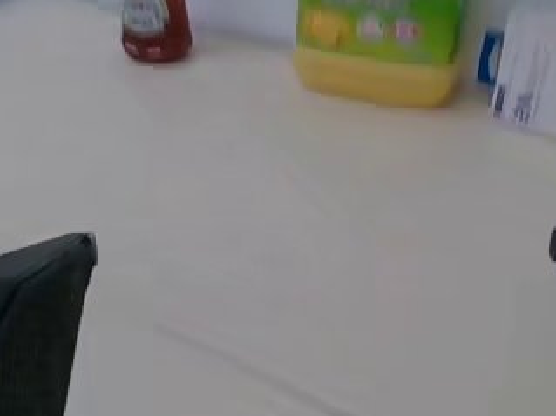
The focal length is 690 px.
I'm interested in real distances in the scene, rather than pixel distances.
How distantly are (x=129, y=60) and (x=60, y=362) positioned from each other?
2.004 ft

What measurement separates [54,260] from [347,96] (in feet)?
1.711

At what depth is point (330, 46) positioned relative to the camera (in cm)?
57.0

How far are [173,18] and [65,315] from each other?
576 millimetres

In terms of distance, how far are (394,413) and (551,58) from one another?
33.1 cm

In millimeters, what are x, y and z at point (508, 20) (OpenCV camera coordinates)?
(191, -157, 572)

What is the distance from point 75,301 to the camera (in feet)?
0.309

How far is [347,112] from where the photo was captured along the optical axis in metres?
0.571

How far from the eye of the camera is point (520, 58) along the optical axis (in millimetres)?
528

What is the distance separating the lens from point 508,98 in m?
0.545

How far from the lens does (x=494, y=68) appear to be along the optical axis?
575 millimetres

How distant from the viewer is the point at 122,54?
2.204 ft

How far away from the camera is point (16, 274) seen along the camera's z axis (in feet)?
0.259

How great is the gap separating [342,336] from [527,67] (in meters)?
0.298

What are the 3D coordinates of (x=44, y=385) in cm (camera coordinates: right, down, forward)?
(-2.7, 2.1, 8.0)

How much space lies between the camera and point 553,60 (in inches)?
20.23

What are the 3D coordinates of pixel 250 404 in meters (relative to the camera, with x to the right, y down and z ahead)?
(-0.012, 0.087, 0.304)
